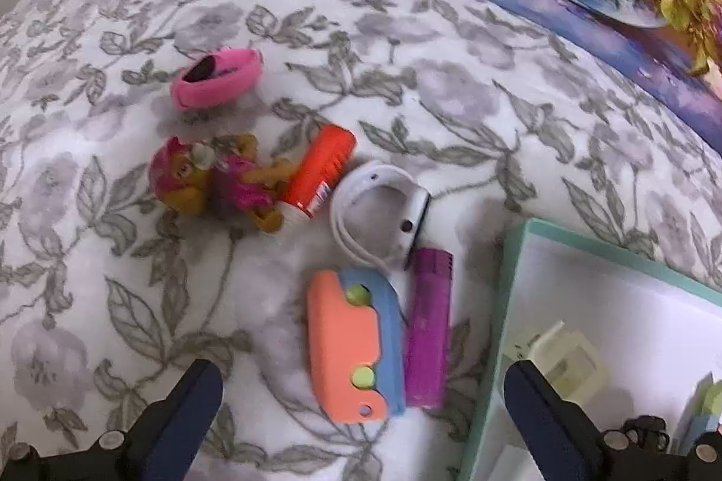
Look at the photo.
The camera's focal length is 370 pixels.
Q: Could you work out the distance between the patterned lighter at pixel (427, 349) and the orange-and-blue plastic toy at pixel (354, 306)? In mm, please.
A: About 41 millimeters, straight-line.
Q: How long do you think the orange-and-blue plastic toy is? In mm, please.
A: around 69 millimeters
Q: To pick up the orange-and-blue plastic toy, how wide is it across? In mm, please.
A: I'd say 41 millimeters.
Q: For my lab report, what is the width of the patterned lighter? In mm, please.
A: That'd be about 20 millimeters.
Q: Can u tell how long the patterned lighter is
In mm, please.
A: About 79 millimeters.
